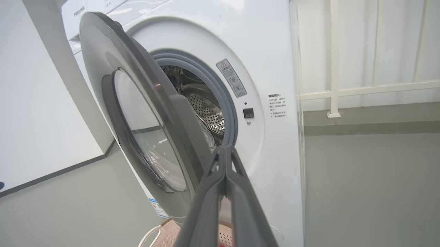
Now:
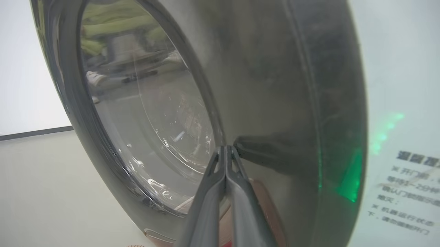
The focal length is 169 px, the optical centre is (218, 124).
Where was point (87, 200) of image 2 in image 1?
[123, 204]
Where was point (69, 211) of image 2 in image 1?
[111, 215]
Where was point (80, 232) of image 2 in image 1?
[128, 224]
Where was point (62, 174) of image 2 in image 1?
[91, 194]
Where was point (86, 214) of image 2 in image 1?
[127, 212]
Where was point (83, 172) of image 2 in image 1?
[109, 188]
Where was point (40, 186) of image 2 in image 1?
[75, 207]
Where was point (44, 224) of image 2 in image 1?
[94, 229]
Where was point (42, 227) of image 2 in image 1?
[93, 232]
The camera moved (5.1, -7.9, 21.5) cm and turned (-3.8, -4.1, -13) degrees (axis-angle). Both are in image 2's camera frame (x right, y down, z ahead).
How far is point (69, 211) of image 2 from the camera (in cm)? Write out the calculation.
Same point in image 1: (111, 215)
Lens distortion: too large to triangulate
Depth by eye ≈ 63.6 cm
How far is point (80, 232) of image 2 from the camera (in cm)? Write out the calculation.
Same point in image 1: (128, 224)
Lens distortion: too large to triangulate
Depth by eye ≈ 55.6 cm
